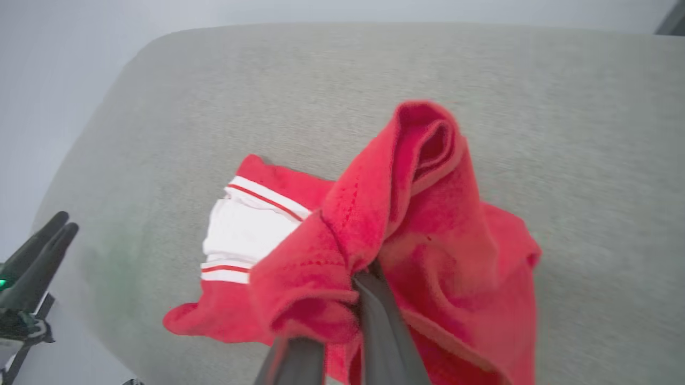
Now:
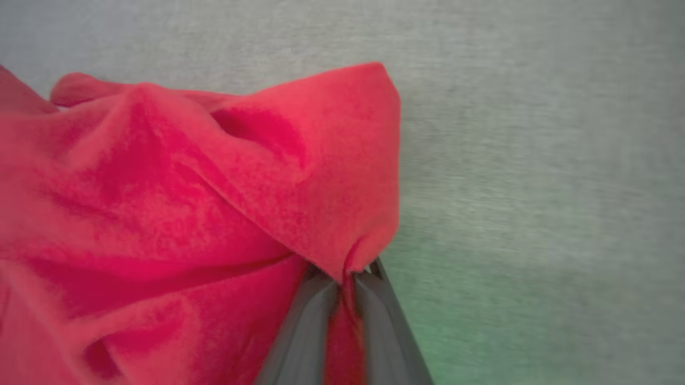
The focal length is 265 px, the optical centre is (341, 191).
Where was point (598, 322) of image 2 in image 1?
out of view
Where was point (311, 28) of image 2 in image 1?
[523, 151]
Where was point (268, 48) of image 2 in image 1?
[487, 160]
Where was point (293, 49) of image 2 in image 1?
[508, 164]
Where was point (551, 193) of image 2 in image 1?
out of view
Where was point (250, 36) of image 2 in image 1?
[473, 146]
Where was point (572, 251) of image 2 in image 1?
out of view
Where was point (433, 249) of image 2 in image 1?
[611, 344]
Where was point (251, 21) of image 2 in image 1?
[474, 135]
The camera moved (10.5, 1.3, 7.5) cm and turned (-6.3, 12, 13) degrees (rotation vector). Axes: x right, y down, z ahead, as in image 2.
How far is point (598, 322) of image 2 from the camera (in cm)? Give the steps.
Match in image 1: out of view, so can't triangulate
Depth ≈ 10.8 cm
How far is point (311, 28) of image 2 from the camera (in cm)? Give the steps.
Match in image 1: (523, 151)
Lens distortion: small
Corrected for the turn = (523, 151) rotated by (6.3, -12, -13) degrees = (440, 95)
Parallax in x = 440 − 311 = 129 px
Pixels from centre = 440 − 341 = 99 px
Depth = (focal length × move right − pixels from centre × move ahead) / parallax = (265 × 10.5 − 99 × 7.5) / 129 = (2782.5 − 742.5) / 129 = 2040 / 129 = 15.8 cm
